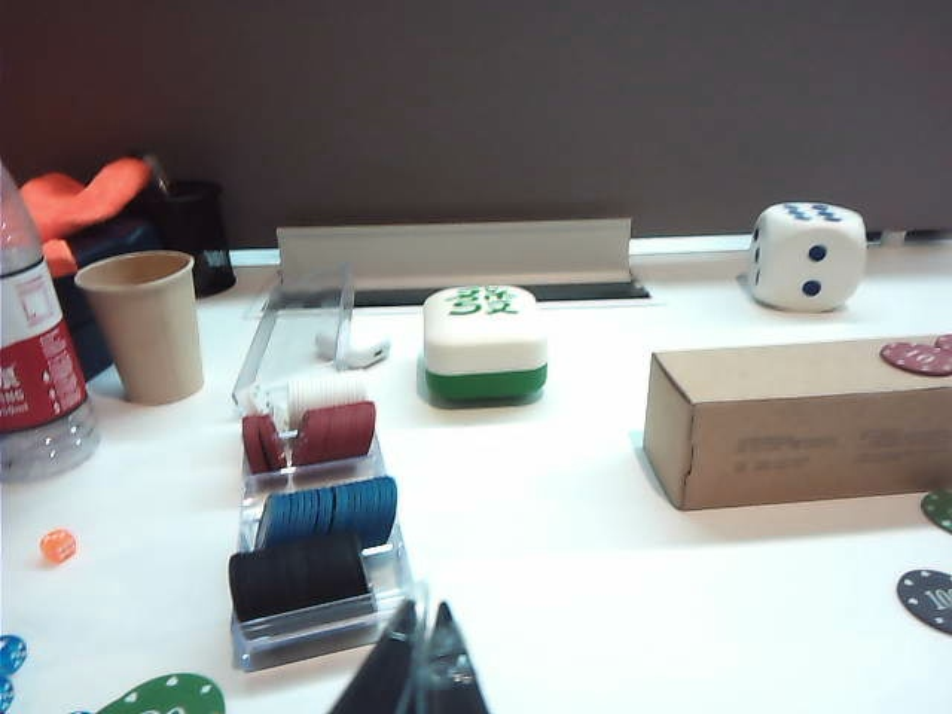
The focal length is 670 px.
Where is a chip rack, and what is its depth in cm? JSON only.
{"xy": [314, 552], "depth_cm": 28.8}
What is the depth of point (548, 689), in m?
0.27
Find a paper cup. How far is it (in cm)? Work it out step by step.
Location: (143, 326)
Opposite edges: (132, 253), (147, 404)
Span in pixels = √((147 − 132)² + (404 − 253)²) = 152 px
Physical span ≈ 10.9 cm
Distance from the camera = focal length × physical span ÷ span in pixels = 670 × 10.9 ÷ 152 = 48.0 cm
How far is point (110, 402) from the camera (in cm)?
49.0
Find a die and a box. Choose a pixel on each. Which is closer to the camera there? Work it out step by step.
Die: at (806, 258), depth ≈ 59.1 cm
Box: at (803, 418), depth ≈ 35.2 cm
Compare the depths: 35.2 < 59.1
Closer: box
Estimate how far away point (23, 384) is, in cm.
37.8
